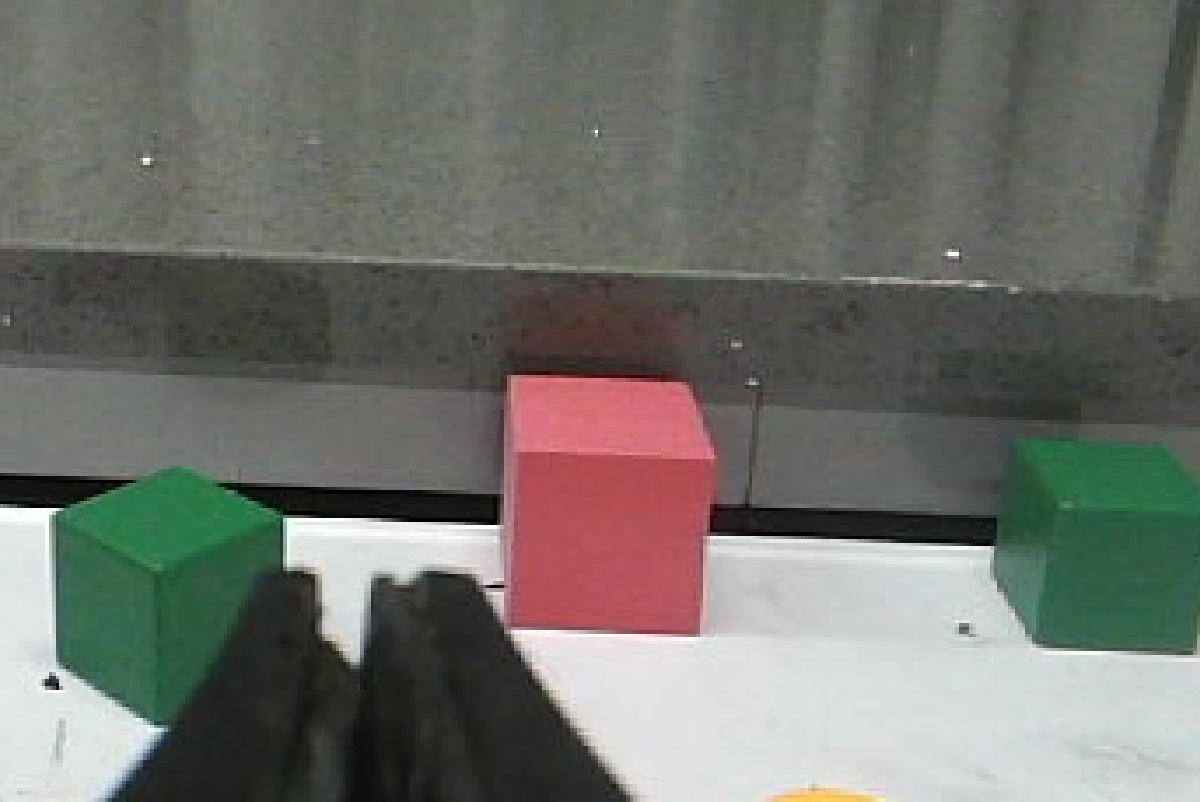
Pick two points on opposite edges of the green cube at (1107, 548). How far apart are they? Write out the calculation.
Real size ≈ 6.4 cm
Edge pixels: (1102, 645), (1114, 442)
Size in pixels = √((1114 - 1102)² + (645 - 442)²) = 203 px
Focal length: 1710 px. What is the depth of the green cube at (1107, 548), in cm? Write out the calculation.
Distance = focal length × real size / size in pixels = 1710 × 6.4 / 203 = 53.9 cm
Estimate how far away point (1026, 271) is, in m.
0.575
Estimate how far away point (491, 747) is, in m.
0.092
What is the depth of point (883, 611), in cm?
54.6
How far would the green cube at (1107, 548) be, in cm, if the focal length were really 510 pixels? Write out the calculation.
Distance = focal length × real size / size in pixels = 510 × 6.4 / 203 = 16.1 cm
